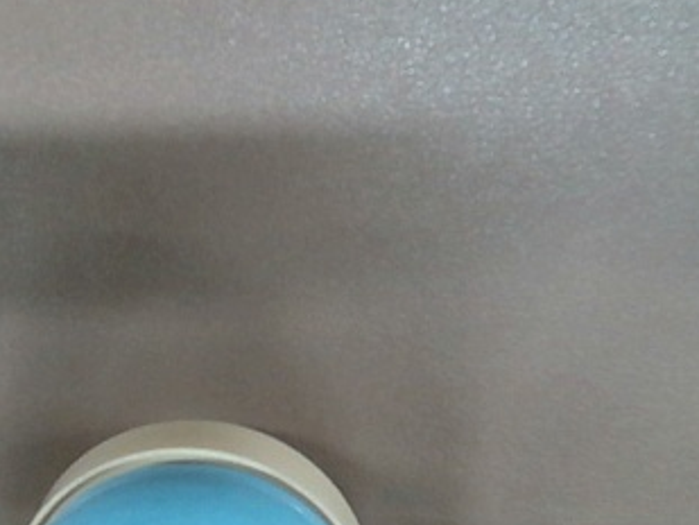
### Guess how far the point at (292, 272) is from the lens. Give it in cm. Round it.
15

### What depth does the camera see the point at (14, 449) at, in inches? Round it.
6

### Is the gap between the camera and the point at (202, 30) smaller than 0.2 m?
Yes

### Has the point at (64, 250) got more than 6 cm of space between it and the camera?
Yes

